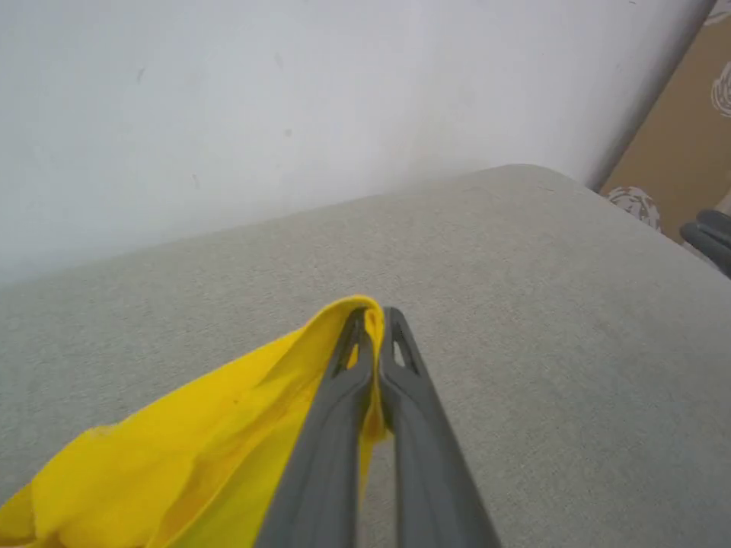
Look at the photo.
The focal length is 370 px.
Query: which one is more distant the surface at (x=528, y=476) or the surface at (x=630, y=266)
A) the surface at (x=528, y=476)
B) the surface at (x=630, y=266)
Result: B
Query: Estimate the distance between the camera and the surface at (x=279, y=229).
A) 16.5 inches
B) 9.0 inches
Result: A
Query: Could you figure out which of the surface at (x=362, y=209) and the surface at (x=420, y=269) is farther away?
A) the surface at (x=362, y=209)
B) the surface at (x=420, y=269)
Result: A
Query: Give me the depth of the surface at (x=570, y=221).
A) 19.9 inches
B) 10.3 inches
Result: A
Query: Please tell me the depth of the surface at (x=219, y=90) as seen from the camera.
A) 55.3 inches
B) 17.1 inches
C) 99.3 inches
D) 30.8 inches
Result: B
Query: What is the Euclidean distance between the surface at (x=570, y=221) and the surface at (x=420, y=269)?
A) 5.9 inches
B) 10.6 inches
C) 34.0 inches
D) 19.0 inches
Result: B
